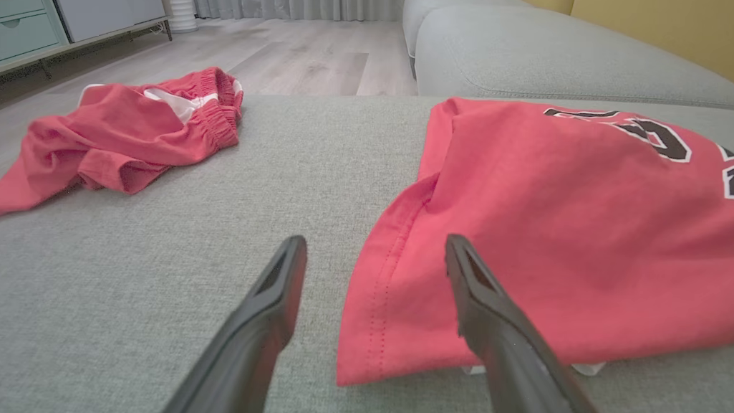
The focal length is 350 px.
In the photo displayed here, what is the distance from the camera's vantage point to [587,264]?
0.16 metres

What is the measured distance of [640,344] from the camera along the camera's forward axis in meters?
0.14

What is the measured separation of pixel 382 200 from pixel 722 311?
179mm

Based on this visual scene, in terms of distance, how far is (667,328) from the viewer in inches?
5.49

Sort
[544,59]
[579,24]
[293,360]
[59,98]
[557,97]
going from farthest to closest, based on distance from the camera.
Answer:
[59,98] > [579,24] > [544,59] > [557,97] > [293,360]

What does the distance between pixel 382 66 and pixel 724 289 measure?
203.4 centimetres

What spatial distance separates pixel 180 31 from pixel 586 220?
3.45 meters

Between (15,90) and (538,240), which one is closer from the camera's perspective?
(538,240)

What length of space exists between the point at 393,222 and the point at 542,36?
844 millimetres

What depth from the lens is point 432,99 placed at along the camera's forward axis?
1.335 feet

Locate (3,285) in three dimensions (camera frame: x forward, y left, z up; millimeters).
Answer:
(188, 202, -44)

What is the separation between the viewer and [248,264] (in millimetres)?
191

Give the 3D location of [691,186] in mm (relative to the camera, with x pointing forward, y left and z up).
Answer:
(184, -179, 11)

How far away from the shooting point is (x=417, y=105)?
1.262 feet

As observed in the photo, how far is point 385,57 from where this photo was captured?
2.18m

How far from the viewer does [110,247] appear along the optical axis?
0.680ft

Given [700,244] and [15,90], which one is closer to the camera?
[700,244]

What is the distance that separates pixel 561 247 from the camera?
0.16 m

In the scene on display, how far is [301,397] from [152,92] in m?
0.29

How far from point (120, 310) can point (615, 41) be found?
3.321 feet

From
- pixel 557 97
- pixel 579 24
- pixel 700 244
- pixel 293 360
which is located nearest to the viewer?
pixel 293 360

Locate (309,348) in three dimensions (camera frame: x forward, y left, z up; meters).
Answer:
(0.154, 0.025, -0.063)
